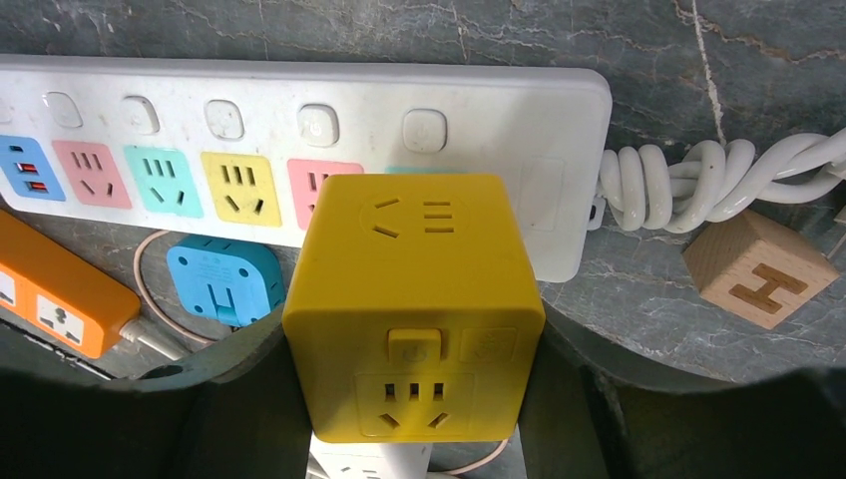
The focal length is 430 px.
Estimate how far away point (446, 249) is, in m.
0.107
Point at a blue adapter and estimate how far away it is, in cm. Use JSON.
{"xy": [224, 269], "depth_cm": 23.9}
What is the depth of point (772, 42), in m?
0.140
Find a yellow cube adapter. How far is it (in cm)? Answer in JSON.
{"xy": [412, 316], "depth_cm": 9.3}
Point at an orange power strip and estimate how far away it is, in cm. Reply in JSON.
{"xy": [60, 293], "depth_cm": 27.3}
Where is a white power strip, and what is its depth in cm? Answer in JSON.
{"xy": [133, 129], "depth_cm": 18.5}
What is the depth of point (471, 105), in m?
0.146
